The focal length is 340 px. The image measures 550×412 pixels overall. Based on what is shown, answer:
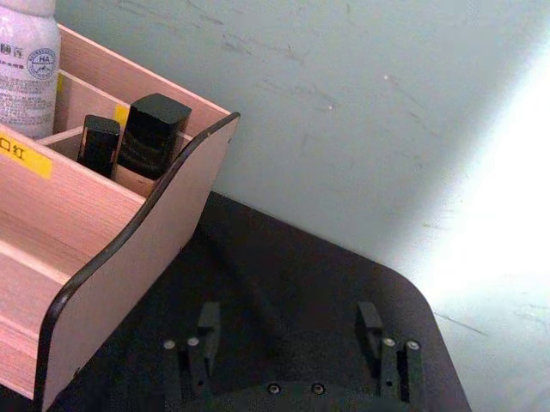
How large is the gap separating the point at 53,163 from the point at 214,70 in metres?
0.22

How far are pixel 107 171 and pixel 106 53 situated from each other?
4.77 inches

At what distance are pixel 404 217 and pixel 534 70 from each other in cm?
19.5

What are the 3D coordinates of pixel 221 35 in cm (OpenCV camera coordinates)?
(-5.3, -17.4, 34.3)

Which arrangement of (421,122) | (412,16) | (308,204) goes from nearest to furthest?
(412,16) → (421,122) → (308,204)

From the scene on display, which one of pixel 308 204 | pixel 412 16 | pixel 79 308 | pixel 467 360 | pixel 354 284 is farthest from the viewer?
pixel 467 360

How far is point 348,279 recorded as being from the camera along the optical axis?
1.299 ft

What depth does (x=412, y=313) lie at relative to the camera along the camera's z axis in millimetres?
398

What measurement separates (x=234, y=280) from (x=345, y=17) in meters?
0.27

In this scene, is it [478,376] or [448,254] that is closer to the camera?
[448,254]

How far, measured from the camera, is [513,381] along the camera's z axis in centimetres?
53.2

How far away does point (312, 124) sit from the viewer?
37.6 cm

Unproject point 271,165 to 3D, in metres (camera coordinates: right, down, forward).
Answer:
(-0.002, -0.049, 0.404)

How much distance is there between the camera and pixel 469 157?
1.225 ft

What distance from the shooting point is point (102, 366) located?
0.696 feet

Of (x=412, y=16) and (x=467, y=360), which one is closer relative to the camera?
(x=412, y=16)

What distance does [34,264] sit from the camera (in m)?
0.15

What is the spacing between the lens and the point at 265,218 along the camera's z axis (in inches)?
16.51

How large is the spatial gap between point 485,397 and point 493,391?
1.9 cm

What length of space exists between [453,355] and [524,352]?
99mm

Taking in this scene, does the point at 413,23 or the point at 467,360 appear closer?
the point at 413,23

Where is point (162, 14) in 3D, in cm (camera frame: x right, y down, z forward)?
(-11.1, -19.5, 33.9)

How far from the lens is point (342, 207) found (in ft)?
1.38
